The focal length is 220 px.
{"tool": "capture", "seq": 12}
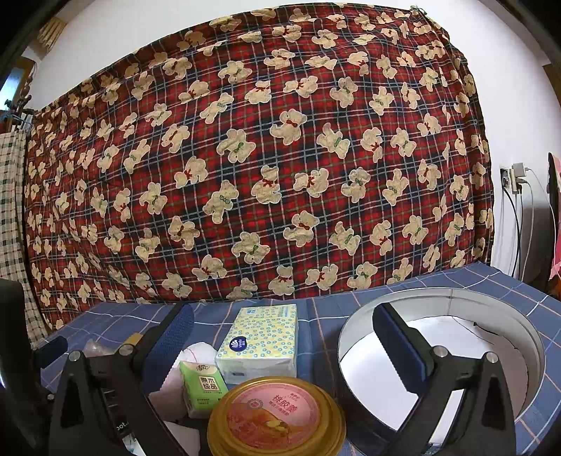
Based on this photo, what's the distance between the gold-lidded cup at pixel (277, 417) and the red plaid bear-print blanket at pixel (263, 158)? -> 40.5 cm
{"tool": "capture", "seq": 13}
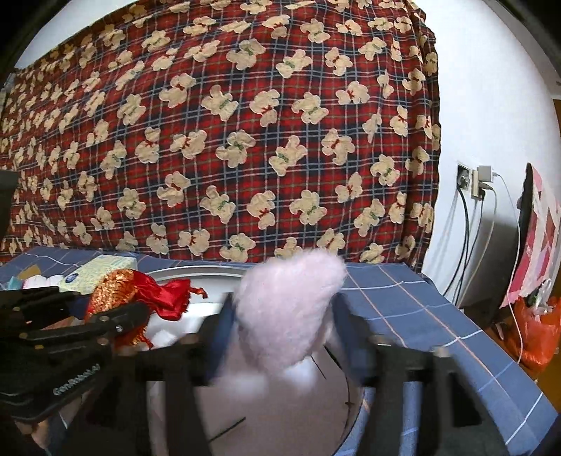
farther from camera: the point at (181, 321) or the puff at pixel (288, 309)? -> the point at (181, 321)
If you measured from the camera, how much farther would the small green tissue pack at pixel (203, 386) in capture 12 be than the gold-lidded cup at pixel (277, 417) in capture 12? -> 5.1 cm
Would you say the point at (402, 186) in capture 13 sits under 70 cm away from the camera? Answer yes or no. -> yes
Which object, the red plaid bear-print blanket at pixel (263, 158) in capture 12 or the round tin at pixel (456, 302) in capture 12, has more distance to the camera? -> the red plaid bear-print blanket
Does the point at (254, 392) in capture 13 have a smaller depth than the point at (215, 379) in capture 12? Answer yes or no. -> yes
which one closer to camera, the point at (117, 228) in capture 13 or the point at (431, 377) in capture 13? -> the point at (431, 377) in capture 13
